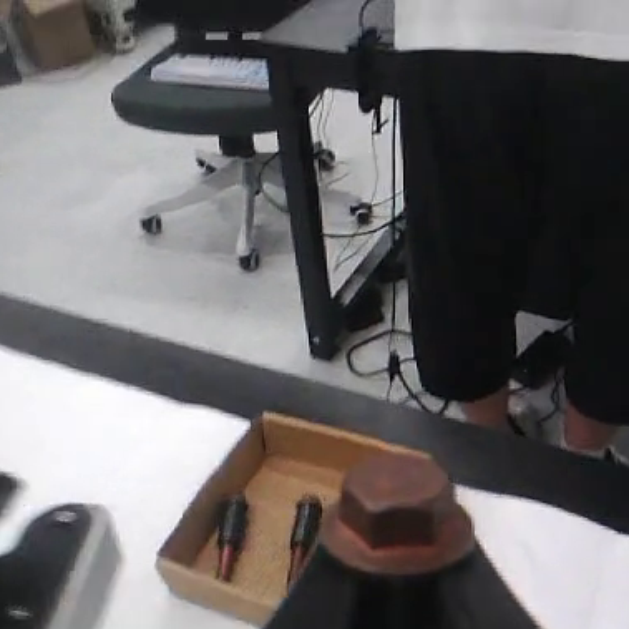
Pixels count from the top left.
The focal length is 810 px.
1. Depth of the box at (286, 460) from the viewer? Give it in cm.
68.4 centimetres
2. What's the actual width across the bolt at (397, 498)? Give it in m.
0.014 metres
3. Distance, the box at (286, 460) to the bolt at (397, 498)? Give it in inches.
23.5 inches
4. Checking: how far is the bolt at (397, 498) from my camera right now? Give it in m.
0.099 metres
